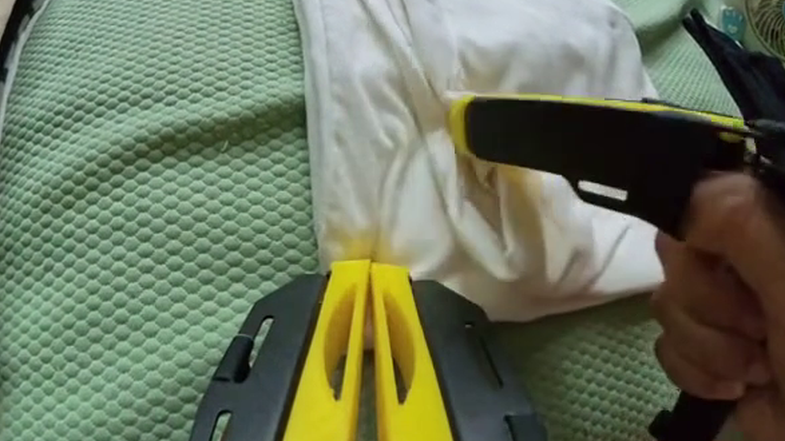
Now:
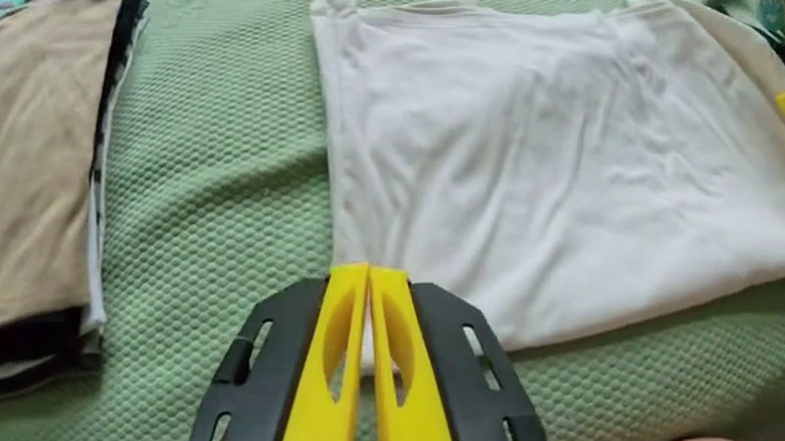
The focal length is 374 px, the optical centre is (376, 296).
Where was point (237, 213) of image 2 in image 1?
[181, 173]
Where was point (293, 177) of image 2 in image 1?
[261, 128]
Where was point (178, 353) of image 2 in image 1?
[98, 376]
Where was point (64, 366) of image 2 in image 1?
out of view
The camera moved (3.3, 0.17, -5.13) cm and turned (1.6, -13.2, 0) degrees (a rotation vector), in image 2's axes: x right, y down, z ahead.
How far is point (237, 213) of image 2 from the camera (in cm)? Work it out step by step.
In image 1: (181, 173)
Lens distortion: too large to triangulate
Depth ≈ 19.7 cm
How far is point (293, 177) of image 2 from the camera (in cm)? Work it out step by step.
In image 1: (261, 128)
Lens distortion: too large to triangulate
Depth ≈ 20.2 cm
